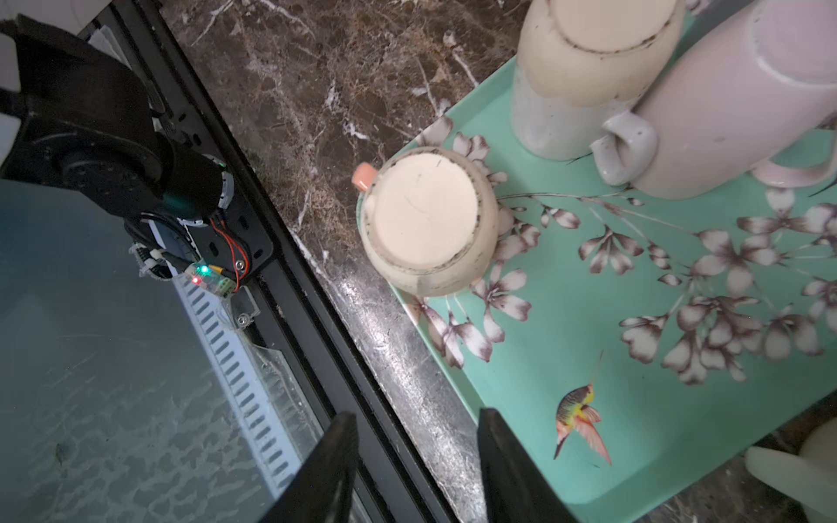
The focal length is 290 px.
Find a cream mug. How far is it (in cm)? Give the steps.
Position in the image: (428, 209)
Edge pixels: (362, 241), (497, 202)
Size in the image = sqrt((497 - 362)^2 + (241 - 202)^2) = 141 px
Actual size: about 8.0 cm
Distance from the camera = focal length * actual size / size in the image = 290 * 8.0 / 141 = 16.5 cm
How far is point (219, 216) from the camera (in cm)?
28.9
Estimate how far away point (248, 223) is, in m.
0.29
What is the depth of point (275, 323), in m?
0.28
